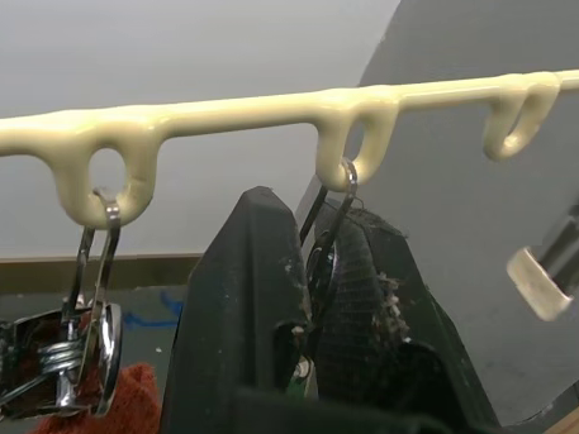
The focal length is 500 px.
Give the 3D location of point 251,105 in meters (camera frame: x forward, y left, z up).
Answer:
(0.082, 0.006, 0.019)

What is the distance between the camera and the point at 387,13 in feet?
2.614

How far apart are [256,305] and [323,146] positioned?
0.038 m

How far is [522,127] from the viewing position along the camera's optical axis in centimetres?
11.7

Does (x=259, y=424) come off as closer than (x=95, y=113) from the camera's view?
Yes

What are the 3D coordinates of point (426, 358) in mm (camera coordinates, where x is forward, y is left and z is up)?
(65, -17, -18)

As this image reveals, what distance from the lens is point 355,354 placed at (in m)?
0.072

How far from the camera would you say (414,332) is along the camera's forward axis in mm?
66

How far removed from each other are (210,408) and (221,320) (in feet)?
0.034

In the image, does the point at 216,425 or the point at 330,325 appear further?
the point at 330,325

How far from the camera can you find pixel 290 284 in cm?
6.9

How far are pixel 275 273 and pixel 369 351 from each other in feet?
0.053

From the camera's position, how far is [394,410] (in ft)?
0.225

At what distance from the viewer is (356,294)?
0.249 feet

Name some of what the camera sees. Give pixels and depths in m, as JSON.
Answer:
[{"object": "clip", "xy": [321, 263], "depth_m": 0.089}]

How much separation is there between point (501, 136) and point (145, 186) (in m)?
0.080

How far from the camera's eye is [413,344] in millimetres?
65

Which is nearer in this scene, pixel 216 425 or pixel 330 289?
pixel 216 425
